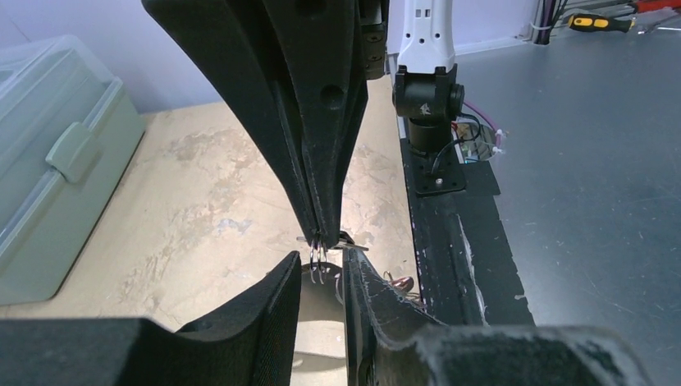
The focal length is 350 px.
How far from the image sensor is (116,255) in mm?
546

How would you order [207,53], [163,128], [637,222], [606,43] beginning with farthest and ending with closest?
1. [163,128]
2. [606,43]
3. [637,222]
4. [207,53]

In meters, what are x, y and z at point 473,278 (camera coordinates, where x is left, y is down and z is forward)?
(-0.155, 0.099, 0.408)

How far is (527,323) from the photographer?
362 mm

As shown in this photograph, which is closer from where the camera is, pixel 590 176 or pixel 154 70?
pixel 590 176

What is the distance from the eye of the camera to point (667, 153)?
463 millimetres

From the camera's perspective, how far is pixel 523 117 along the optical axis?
561 mm

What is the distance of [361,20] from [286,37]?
0.04 metres

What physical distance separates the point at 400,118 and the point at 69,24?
2.267 feet

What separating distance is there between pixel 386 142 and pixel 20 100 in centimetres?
54.5

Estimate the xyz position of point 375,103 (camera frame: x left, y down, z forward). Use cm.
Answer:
(-6.6, -17.0, 66.8)

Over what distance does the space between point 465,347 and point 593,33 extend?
860mm

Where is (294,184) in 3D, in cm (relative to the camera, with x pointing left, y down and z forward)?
(1.8, -0.3, 13.8)

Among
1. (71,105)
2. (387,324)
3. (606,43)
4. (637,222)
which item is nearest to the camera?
(387,324)

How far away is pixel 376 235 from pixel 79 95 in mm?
555

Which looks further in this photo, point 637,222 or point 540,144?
point 540,144

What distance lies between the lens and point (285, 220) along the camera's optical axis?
52.5cm

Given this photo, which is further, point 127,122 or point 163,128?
point 163,128

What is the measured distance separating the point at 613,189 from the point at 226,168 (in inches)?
23.04

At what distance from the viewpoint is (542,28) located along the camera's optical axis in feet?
2.19

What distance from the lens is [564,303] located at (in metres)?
0.37

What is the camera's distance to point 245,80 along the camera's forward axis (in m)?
0.11

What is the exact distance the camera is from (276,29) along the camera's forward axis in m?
0.09
